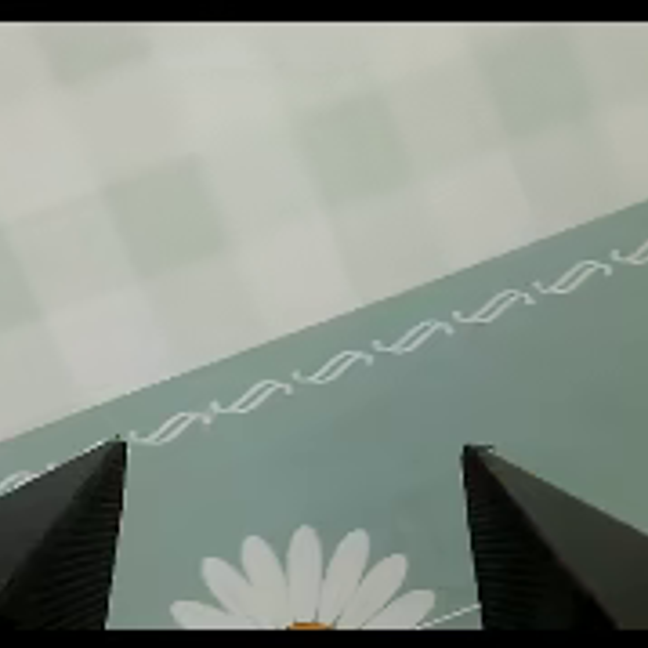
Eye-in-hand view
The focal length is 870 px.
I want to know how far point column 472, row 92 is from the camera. around 341 mm
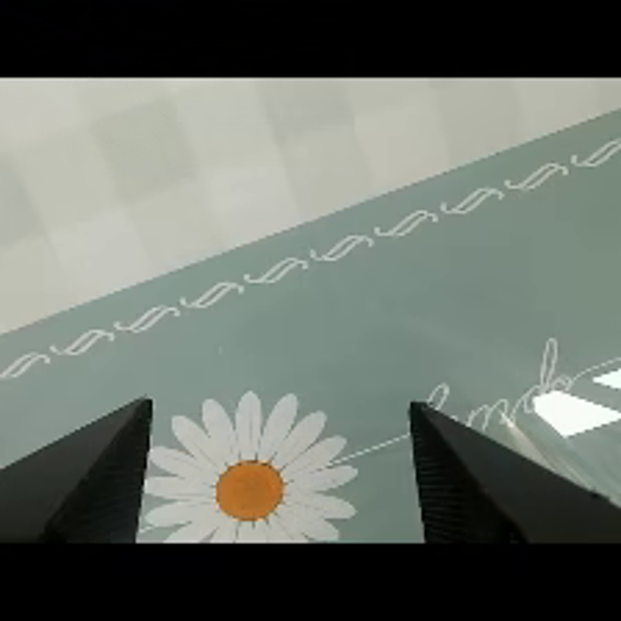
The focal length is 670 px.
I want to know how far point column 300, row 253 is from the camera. around 331 mm
